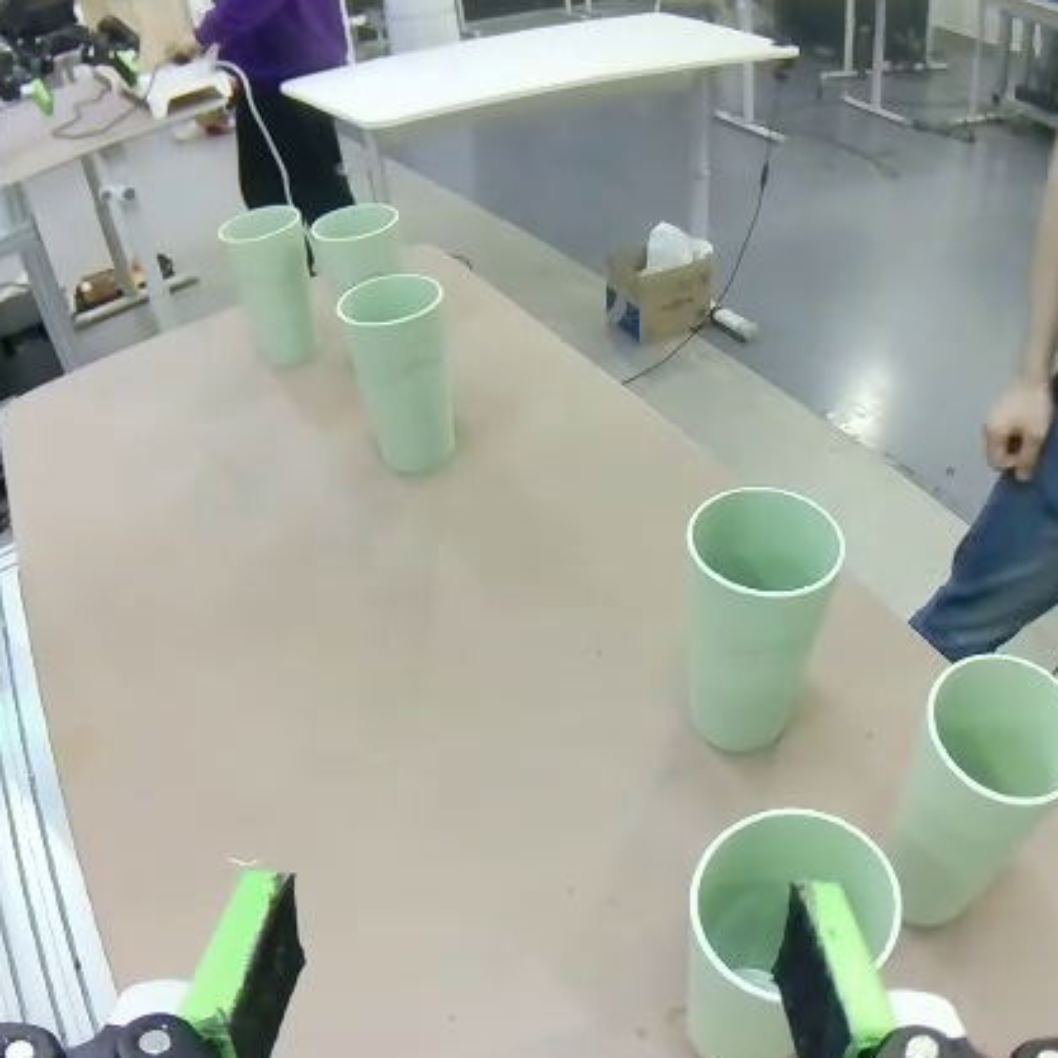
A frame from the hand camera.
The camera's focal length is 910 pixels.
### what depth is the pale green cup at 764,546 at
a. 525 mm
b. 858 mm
a

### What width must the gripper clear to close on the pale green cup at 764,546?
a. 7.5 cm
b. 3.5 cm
a

